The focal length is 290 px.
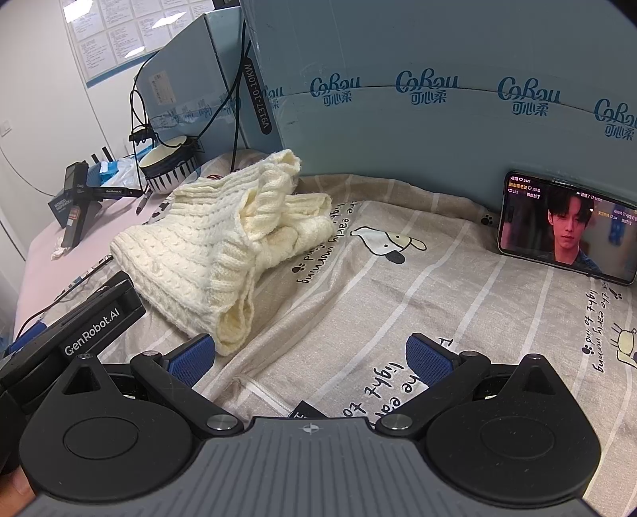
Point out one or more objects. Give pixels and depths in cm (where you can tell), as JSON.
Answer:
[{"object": "bare sheet", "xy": [398, 302], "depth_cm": 20.6}, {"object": "phone", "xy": [565, 228]}]

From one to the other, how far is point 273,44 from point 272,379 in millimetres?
300

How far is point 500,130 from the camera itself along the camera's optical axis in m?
0.185

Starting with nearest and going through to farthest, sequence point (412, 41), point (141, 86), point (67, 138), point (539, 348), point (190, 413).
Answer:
point (190, 413)
point (539, 348)
point (412, 41)
point (141, 86)
point (67, 138)

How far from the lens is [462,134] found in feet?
0.681

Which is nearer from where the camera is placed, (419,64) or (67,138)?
(419,64)

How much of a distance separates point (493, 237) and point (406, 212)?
0.088 m

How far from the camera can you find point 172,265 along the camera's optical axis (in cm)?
26.2

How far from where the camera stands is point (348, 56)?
21.2cm

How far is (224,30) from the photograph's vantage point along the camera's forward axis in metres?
0.278

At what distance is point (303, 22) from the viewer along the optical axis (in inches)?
8.03

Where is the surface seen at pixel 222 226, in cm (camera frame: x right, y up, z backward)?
(-6.5, 2.9, -21.8)

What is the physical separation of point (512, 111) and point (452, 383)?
8.59 inches

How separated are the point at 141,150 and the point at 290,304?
32.44 inches

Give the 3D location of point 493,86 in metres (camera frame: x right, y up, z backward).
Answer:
(0.142, 0.137, -0.165)

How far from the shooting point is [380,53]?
0.196 m

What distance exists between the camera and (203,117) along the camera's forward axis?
0.424 m

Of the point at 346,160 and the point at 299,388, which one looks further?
the point at 346,160
